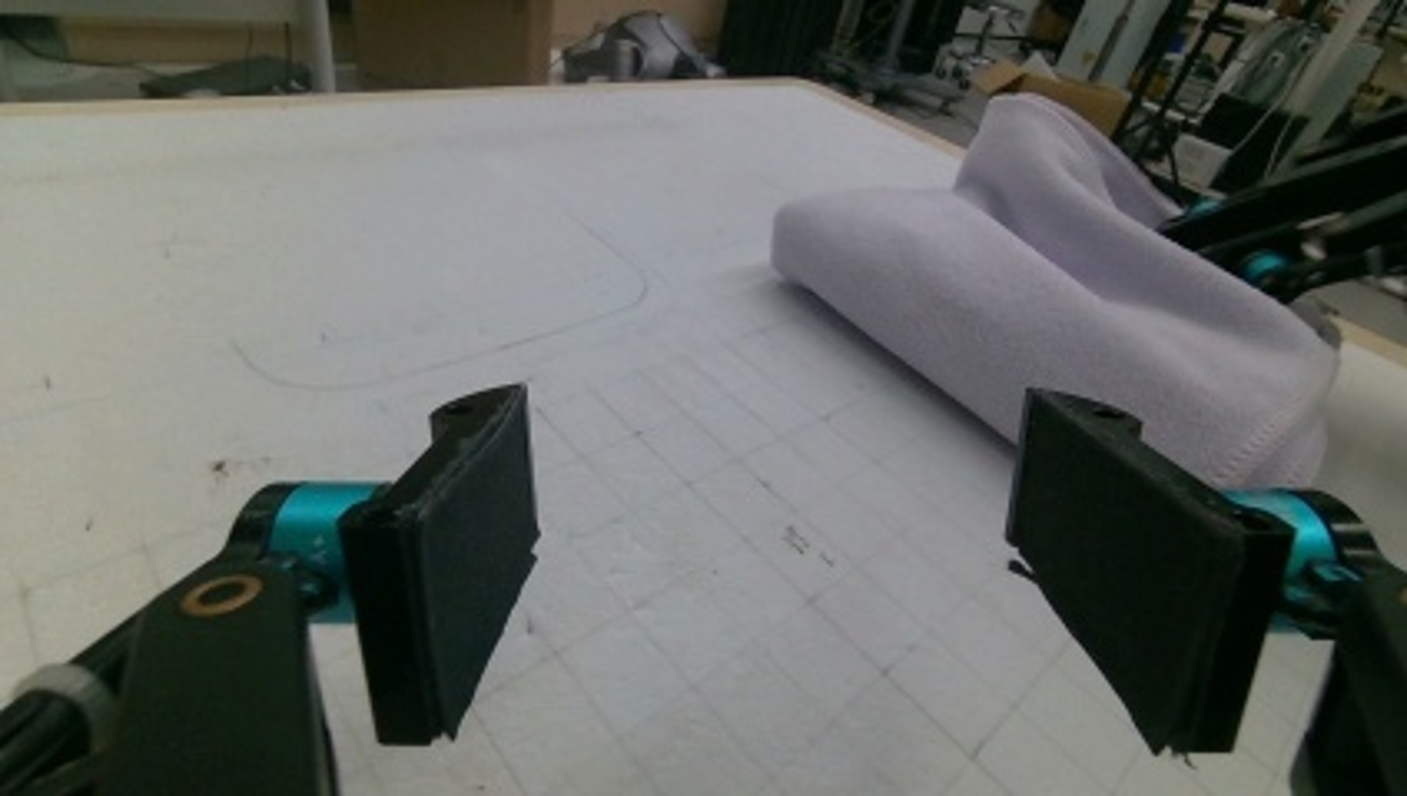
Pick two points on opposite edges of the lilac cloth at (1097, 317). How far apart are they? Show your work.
Physical size ≈ 16.0 cm
Edges: (923, 190), (1311, 475)
Apparent size = √((1311 − 923)² + (475 − 190)²) = 481 px
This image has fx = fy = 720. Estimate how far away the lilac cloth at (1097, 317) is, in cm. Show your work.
Depth = focal length × physical size / apparent size = 720 × 16.0 / 481 = 24.0 cm
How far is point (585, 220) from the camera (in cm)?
32.3
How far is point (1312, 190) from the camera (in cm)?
27.4
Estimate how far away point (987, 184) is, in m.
0.30
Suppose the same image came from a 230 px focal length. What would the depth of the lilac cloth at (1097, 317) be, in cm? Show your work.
Depth = focal length × physical size / apparent size = 230 × 16.0 / 481 = 7.7 cm
